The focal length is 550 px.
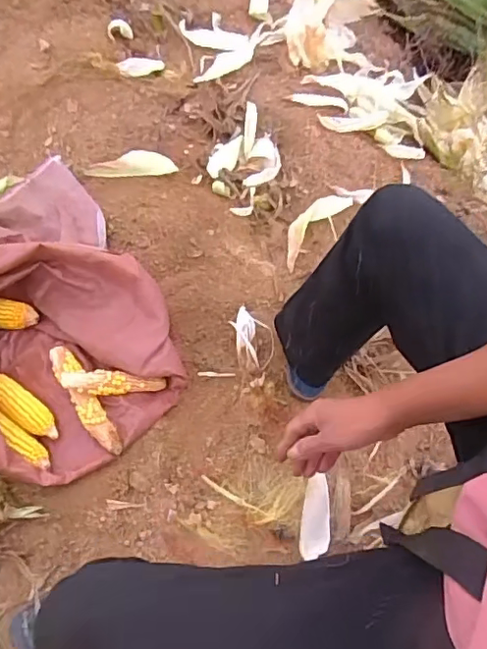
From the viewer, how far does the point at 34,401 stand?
89.8 cm

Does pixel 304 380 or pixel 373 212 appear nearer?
pixel 373 212

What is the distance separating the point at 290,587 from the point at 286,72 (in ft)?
4.095

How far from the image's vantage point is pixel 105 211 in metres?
1.098

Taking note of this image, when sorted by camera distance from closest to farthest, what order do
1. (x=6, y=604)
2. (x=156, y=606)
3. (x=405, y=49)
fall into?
(x=156, y=606) → (x=6, y=604) → (x=405, y=49)

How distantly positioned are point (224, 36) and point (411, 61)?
493 mm

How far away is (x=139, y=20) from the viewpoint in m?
1.451

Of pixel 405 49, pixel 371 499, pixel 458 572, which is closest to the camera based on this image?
pixel 458 572

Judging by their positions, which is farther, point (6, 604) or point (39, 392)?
point (39, 392)

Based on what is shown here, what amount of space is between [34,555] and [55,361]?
304mm

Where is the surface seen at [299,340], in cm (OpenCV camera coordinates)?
(8.7, 2.7, 85.4)

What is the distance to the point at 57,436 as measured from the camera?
0.883m

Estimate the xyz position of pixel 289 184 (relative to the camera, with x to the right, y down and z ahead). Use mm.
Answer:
(96, -293, 1193)

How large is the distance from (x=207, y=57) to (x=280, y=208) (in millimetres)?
470

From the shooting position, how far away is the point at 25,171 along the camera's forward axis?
120.9 centimetres

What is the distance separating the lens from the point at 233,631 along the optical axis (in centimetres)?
39.5

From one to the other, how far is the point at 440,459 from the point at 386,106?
83.8 cm

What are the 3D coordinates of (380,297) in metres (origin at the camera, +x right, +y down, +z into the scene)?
(0.155, -0.028, 0.631)

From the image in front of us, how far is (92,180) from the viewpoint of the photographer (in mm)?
1144

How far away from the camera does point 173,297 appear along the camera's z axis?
1.019 meters

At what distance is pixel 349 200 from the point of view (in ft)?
3.774

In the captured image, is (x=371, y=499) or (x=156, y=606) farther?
(x=371, y=499)

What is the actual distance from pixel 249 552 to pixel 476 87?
117.7cm
